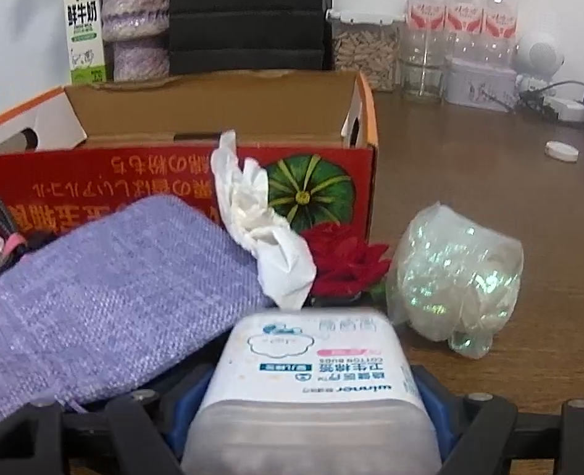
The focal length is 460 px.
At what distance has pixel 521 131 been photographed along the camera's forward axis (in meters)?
0.53

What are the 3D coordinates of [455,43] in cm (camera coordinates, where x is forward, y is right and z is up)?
(64.4, 25.2, 30.8)

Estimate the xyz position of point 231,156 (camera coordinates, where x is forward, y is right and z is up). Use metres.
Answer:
(0.213, -0.029, 0.038)

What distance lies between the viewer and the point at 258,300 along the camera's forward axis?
0.631ft

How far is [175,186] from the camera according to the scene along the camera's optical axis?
0.25 meters

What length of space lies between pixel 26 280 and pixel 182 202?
9.6 cm

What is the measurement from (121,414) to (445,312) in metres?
0.14

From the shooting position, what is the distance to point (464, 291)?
174mm

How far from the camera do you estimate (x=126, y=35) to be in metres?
0.69

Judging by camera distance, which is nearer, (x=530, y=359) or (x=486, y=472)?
(x=486, y=472)

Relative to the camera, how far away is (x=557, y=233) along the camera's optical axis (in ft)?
0.99

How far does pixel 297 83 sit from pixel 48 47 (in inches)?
28.85

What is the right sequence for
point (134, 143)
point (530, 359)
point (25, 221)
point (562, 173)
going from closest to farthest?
point (530, 359), point (25, 221), point (562, 173), point (134, 143)

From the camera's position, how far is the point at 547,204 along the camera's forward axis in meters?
0.34

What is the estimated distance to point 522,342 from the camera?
0.20 m

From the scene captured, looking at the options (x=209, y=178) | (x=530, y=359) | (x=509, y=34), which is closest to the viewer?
(x=530, y=359)

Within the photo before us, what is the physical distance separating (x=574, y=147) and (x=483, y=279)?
17.12 inches

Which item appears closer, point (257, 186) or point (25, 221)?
point (257, 186)

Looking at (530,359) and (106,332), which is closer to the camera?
(106,332)

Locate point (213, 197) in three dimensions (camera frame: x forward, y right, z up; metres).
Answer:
(0.252, -0.044, 0.022)

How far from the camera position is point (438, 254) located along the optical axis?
18.1 cm

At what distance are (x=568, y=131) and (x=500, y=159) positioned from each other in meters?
0.22

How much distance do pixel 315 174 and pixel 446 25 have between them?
1.841 ft
